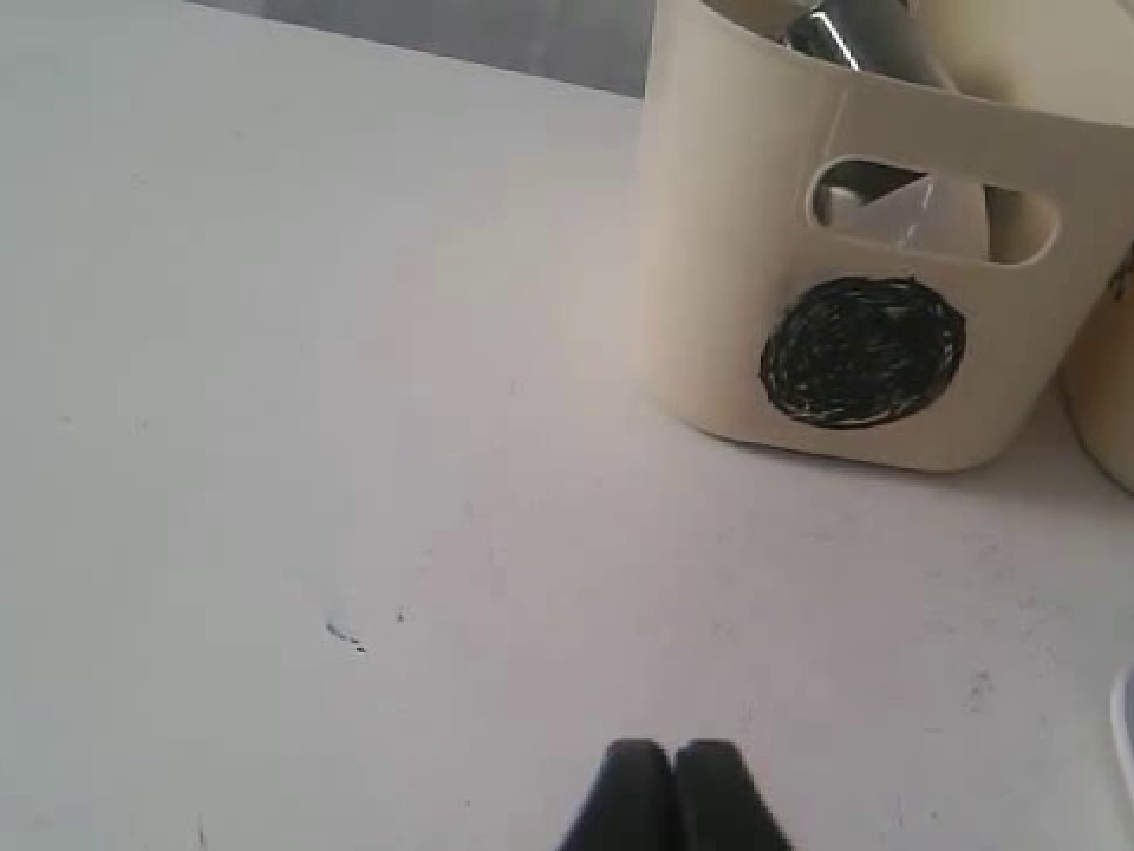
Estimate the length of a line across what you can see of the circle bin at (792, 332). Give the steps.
Actual span ≈ 15.7 cm
Edges: (641, 235), (1132, 235)
Apparent span = 1132 − 641 = 491 px
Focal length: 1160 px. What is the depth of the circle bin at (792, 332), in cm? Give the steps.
Distance from the camera = focal length × actual span / apparent span = 1160 × 15.7 / 491 = 37.1 cm
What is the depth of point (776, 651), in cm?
34.2
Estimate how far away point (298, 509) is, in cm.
34.5
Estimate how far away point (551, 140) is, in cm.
62.5
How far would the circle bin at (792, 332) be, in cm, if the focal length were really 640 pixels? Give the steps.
Distance from the camera = focal length × actual span / apparent span = 640 × 15.7 / 491 = 20.5 cm
